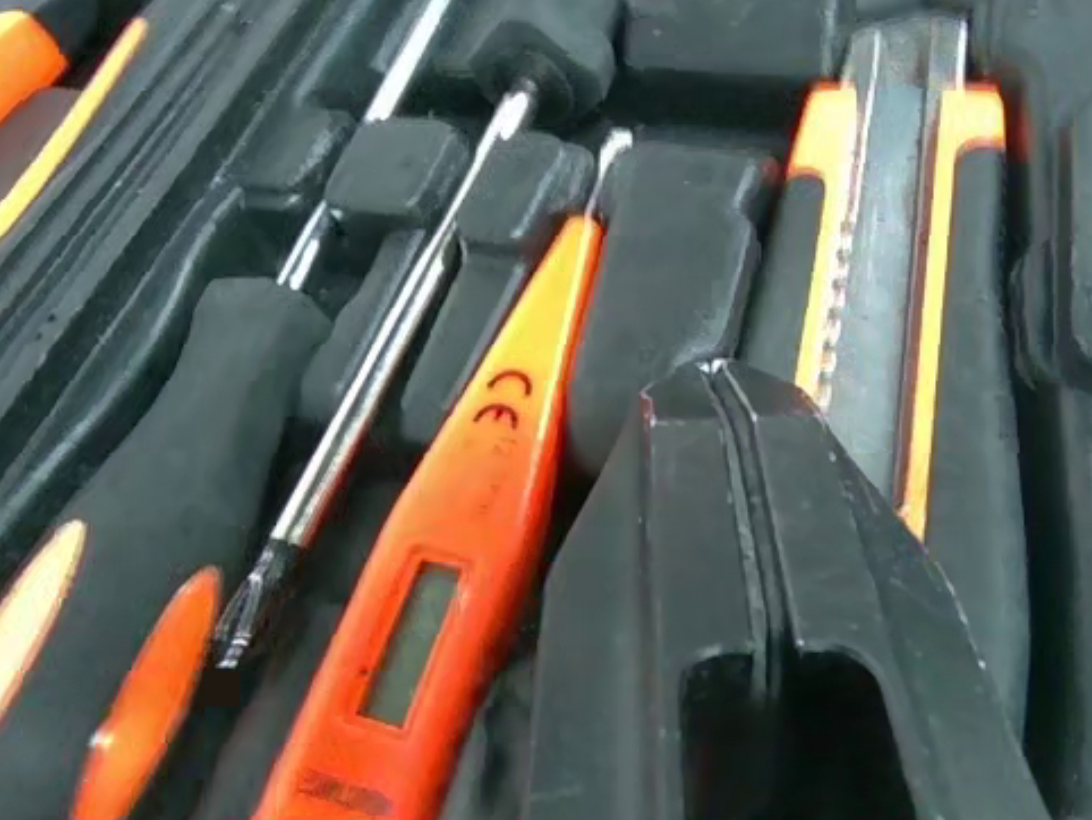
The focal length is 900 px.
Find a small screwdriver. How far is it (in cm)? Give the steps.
Pixel: (62, 707)
Edges: (43, 541), (210, 634)
Span in the image = sqrt((210 - 43)**2 + (634 - 541)**2) = 191 px
True span ~ 2.2 cm
Depth = focal length * true span / span in the image = 900 * 2.2 / 191 = 10.4 cm
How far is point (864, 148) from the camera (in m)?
0.124
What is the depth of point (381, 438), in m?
0.115
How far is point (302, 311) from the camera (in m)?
0.121
